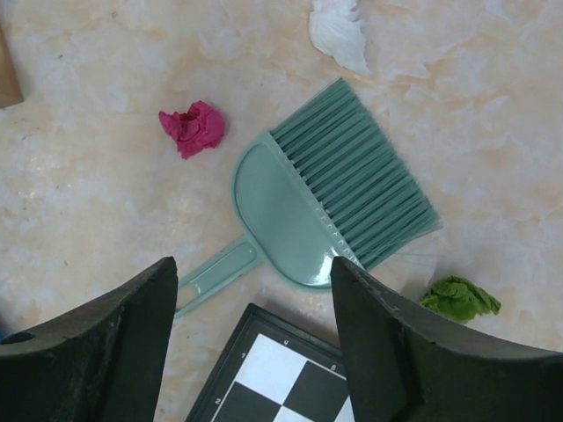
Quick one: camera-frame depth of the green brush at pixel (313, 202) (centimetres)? 25.9 centimetres
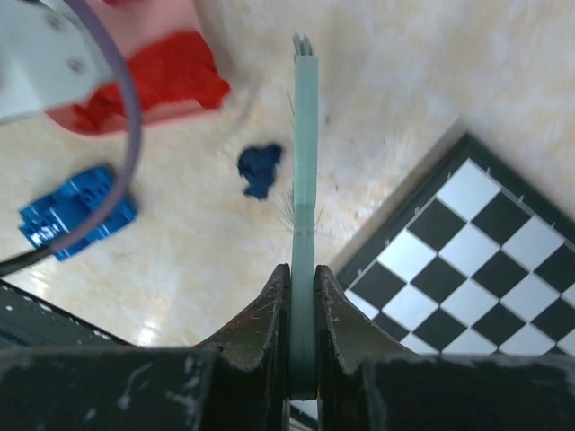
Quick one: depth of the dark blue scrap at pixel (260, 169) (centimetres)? 32.0 centimetres
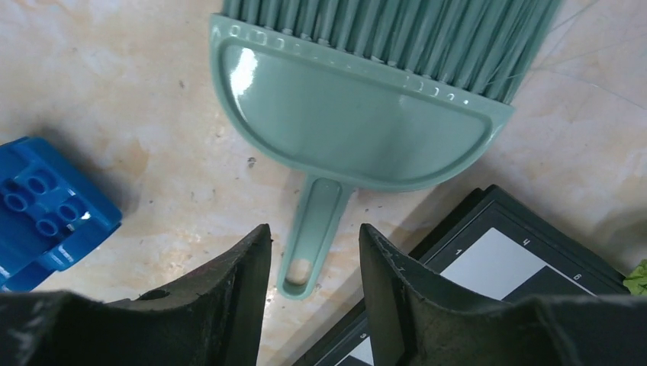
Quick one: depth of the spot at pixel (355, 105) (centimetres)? 13.9 centimetres
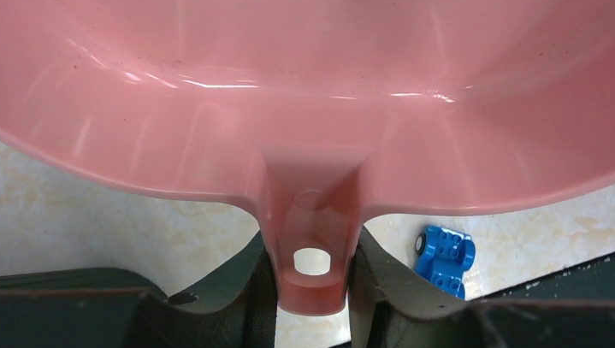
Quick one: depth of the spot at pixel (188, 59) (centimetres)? 10.0 centimetres
